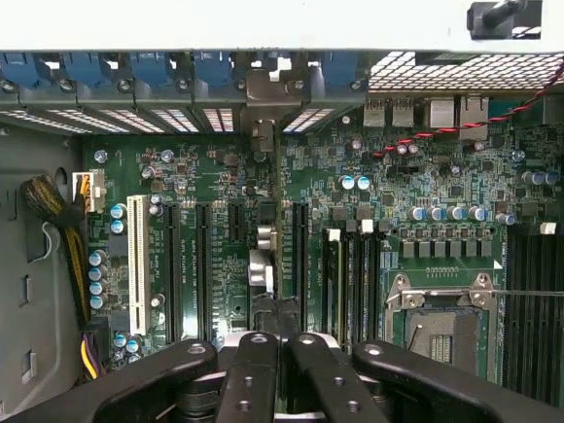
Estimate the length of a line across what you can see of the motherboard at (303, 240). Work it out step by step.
Physical span ~ 29.9 cm
Opposite edges: (87, 231), (545, 252)
Apparent span = sqrt((545 - 87)**2 + (252 - 231)**2) = 458 px
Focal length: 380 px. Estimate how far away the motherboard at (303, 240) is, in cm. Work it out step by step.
Distance = focal length * physical span / apparent span = 380 * 29.9 / 458 = 24.8 cm
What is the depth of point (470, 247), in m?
0.244
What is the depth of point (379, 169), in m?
0.246
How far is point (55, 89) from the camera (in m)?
0.132
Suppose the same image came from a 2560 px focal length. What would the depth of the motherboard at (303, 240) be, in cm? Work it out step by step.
Distance = focal length * physical span / apparent span = 2560 * 29.9 / 458 = 167.1 cm
